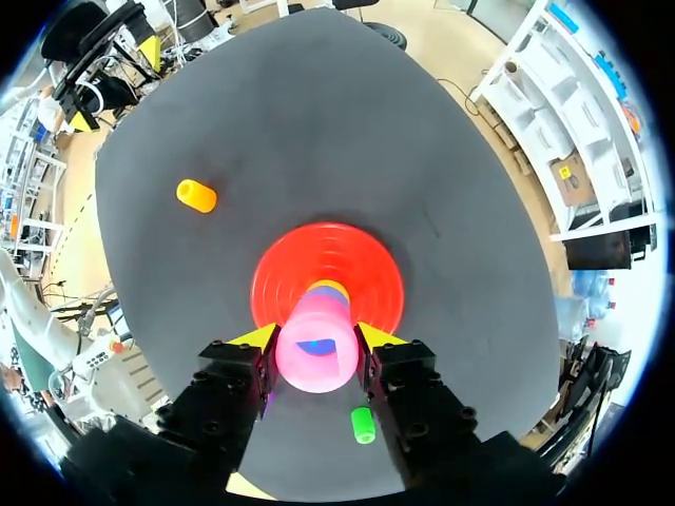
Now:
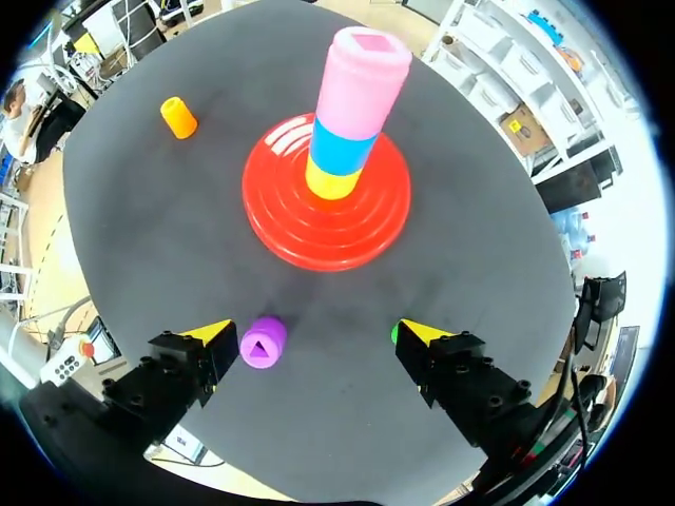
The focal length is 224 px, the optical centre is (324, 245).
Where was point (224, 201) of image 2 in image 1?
[238, 293]
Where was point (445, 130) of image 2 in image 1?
[472, 237]
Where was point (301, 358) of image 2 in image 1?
[282, 411]
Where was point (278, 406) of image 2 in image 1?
[262, 432]
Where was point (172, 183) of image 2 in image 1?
[194, 259]
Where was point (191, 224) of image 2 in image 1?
[211, 302]
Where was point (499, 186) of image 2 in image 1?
[508, 301]
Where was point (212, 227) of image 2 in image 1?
[228, 311]
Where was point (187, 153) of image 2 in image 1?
[207, 231]
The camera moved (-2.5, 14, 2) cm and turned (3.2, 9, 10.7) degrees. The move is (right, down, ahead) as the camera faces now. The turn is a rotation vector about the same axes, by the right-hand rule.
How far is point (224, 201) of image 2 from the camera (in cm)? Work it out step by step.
Match in image 1: (238, 293)
Lens distortion: too large to triangulate
Depth by eye ≈ 21.3 cm
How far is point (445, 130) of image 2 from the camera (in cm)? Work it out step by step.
Match in image 1: (472, 237)
Lens distortion: too large to triangulate
Depth by eye ≈ 25.8 cm
